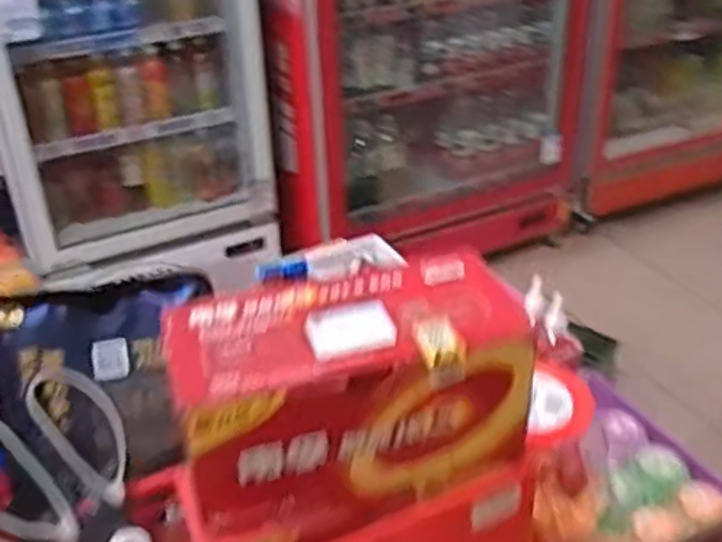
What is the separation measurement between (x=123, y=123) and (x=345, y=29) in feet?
2.386

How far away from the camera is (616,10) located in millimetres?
2720

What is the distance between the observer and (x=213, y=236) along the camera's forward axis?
8.282ft

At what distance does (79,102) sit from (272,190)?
1.949 feet

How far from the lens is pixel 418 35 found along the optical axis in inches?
101.13

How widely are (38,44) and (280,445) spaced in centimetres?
198.9

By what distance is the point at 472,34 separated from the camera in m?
2.622

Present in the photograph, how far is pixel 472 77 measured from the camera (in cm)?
268.3

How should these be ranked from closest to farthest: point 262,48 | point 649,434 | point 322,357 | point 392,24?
1. point 322,357
2. point 649,434
3. point 262,48
4. point 392,24

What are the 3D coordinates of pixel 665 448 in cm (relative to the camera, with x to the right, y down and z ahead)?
(30.4, 17.7, 83.5)

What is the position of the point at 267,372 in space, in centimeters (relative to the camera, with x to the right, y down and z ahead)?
(-4.7, 5.1, 42.3)

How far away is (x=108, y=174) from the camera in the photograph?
257.3cm

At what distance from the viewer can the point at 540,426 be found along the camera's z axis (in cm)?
66.2

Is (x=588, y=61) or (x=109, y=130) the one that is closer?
(x=109, y=130)

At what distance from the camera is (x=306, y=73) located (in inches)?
94.51

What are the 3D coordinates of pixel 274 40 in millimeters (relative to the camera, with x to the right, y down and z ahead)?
(-252, -672, 2446)

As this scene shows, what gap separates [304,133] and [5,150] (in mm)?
836

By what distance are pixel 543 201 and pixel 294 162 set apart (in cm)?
90.7

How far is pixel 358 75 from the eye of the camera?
255.2cm

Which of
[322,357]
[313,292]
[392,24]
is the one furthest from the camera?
[392,24]

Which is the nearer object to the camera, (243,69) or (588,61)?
(243,69)

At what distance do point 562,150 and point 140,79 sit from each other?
138.7 centimetres

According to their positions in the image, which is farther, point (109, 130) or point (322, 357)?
point (109, 130)
